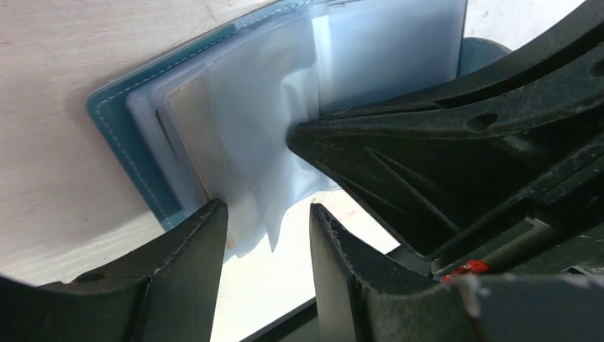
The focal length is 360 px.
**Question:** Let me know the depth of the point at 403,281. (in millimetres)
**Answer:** 72

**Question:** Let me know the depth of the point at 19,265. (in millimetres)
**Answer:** 124

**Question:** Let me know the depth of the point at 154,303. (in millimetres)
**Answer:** 65

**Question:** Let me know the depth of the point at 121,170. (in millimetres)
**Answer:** 132

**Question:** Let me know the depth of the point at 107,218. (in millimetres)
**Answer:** 138

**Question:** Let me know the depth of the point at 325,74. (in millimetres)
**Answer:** 162

